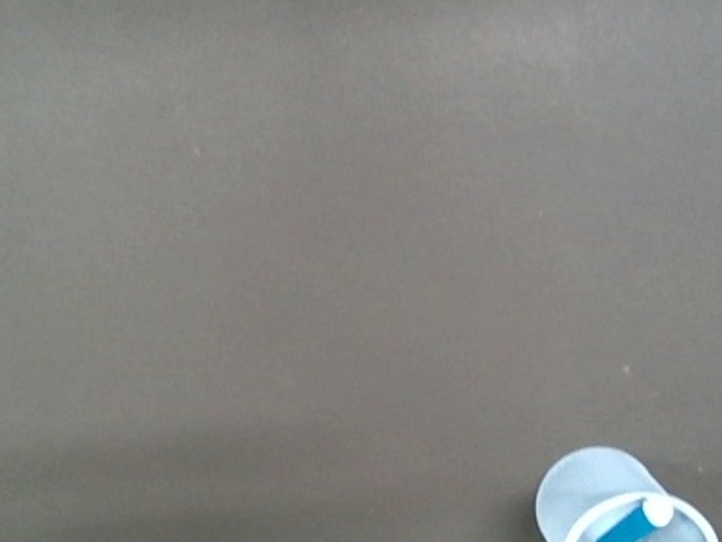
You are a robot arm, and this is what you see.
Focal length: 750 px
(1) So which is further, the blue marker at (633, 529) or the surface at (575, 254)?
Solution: the surface at (575, 254)
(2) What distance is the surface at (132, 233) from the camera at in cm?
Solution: approximately 48.9 cm
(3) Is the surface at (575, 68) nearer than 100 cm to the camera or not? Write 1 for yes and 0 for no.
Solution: 1
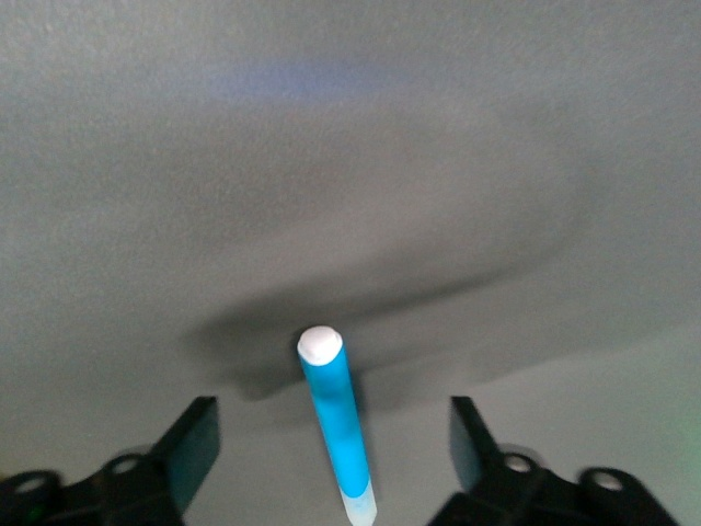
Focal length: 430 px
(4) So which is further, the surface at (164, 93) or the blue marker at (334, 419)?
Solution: the blue marker at (334, 419)
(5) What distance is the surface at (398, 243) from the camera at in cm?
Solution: approximately 13.1 cm
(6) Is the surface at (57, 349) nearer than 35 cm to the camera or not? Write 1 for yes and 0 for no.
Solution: 1
